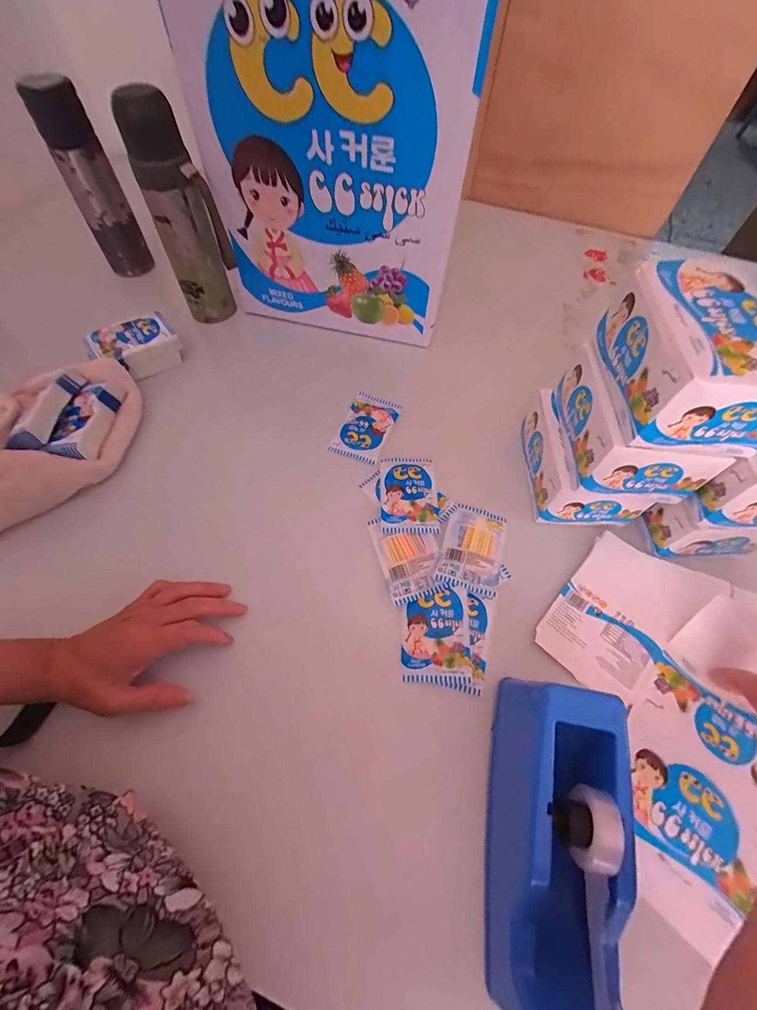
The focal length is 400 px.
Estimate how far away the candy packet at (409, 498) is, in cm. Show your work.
Edge pixels: (409, 458), (409, 528)
Real span ≈ 8.0 cm
Span in the image = 528 - 458 = 70 px
Depth = focal length · real span / span in the image = 400 · 8.0 / 70 = 45.7 cm
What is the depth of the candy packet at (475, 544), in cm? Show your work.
Edge pixels: (475, 506), (475, 593)
Real span ≈ 9.2 cm
Span in the image = 593 - 506 = 87 px
Depth = focal length · real span / span in the image = 400 · 9.2 / 87 = 42.3 cm
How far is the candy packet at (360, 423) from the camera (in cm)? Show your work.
Edge pixels: (379, 398), (350, 458)
Real span ≈ 8.6 cm
Span in the image = √((379 - 350)² + (458 - 398)²) = 67 px
Depth = focal length · real span / span in the image = 400 · 8.6 / 67 = 51.3 cm
